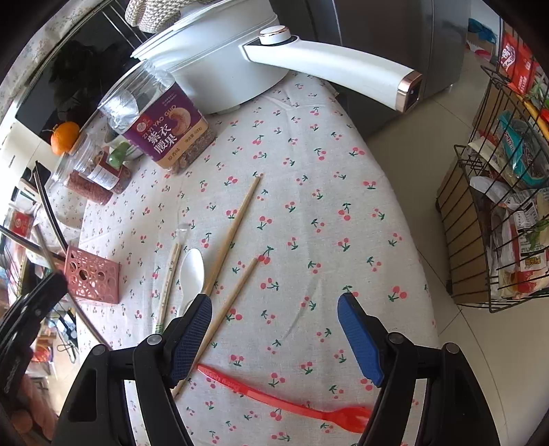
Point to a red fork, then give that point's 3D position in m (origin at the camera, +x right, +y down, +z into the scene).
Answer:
(285, 402), at (0.009, 0.151, 0.132)

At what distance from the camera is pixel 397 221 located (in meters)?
0.172

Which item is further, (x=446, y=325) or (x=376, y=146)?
(x=376, y=146)

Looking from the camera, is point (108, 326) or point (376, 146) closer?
point (108, 326)

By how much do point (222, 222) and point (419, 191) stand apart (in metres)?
0.514

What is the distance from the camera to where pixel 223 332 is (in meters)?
0.182

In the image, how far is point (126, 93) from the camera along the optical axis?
16.1cm

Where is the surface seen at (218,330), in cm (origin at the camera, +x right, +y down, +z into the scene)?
(-5.5, 10.4, 18.4)

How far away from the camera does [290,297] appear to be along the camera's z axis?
0.583ft

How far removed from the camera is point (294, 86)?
28.8 cm

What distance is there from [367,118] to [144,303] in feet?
2.026

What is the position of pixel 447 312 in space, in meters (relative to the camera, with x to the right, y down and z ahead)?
(0.413, 0.200, 0.346)

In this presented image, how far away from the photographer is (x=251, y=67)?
0.236 meters

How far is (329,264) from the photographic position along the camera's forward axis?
7.01 inches

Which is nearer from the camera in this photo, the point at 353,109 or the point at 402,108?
the point at 402,108

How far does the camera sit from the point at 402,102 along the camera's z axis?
0.396 ft

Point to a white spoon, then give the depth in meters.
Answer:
(192, 271), 0.214 meters

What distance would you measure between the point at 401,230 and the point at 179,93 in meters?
0.286

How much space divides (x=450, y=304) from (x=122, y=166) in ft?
2.526
